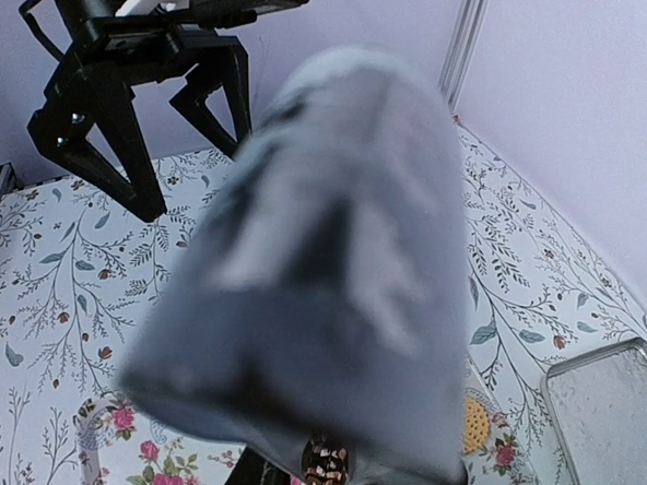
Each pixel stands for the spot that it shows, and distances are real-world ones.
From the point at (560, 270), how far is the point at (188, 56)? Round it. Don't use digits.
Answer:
Forty-three centimetres.
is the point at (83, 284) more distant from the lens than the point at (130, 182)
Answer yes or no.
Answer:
Yes.
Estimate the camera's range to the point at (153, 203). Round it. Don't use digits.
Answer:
Sixteen centimetres.
